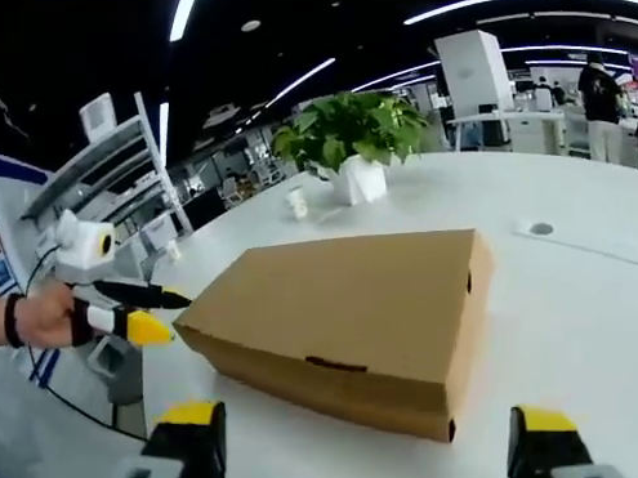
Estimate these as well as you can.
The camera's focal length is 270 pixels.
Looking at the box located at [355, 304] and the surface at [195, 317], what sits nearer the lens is the box located at [355, 304].
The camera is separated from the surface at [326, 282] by 21.4cm.
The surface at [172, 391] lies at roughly 30.3cm from the camera.
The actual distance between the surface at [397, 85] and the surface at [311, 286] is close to 661.2cm.
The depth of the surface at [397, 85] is 544.7cm.
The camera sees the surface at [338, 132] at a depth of 58.3cm.
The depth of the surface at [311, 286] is 21.9cm.
